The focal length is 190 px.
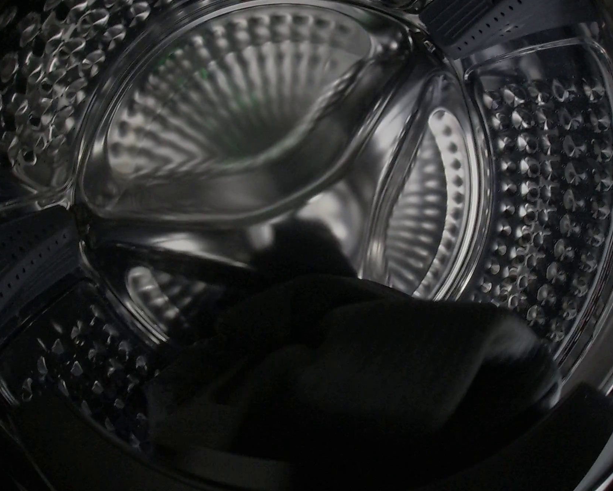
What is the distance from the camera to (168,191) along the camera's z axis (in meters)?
0.14

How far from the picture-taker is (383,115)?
0.14 m

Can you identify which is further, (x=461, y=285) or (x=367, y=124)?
(x=461, y=285)

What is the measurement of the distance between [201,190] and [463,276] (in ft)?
1.15

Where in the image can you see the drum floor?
(117, 379)

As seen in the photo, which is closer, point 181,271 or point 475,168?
point 181,271

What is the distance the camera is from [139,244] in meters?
0.15

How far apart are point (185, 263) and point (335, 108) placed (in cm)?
18.0

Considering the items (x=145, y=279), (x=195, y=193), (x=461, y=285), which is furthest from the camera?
(x=461, y=285)

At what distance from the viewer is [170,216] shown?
141mm

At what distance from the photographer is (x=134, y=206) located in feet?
0.46

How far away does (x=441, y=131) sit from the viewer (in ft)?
0.58

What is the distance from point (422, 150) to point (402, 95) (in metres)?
0.06

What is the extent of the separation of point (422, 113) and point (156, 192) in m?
0.26

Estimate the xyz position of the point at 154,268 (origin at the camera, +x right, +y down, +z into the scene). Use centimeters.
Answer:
(-14.9, 2.3, 15.9)

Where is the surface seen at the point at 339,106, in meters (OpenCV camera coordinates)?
(0.026, -0.112, 0.131)

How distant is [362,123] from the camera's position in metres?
0.13

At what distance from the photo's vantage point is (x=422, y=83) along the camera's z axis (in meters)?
0.14

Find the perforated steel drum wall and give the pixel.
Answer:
(551, 174)
